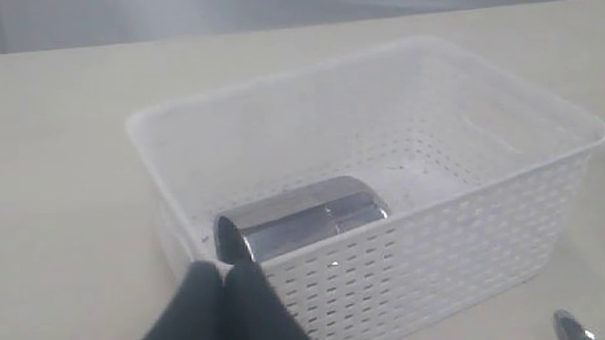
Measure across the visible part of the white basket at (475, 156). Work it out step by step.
Actual size ≈ 16.8 cm
Edge pixels: (348, 58), (421, 326)
Apparent size = √((421 - 348)² + (326 - 58)²) = 278 px
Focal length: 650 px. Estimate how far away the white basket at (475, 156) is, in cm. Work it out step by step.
Distance = focal length · actual size / apparent size = 650 · 16.8 / 278 = 39.3 cm
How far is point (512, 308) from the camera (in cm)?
35.0
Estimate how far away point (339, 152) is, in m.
0.451
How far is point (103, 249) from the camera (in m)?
0.409
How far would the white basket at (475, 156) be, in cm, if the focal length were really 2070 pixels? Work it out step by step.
Distance = focal length · actual size / apparent size = 2070 · 16.8 / 278 = 125.1 cm
